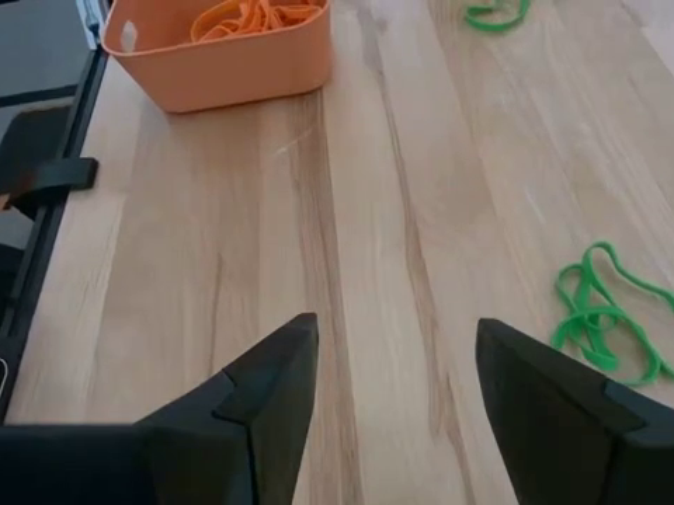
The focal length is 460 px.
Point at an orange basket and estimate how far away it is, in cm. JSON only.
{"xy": [195, 76], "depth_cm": 30.4}
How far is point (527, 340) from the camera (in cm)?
9.2
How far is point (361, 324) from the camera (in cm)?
23.7
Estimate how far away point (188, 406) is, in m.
0.062
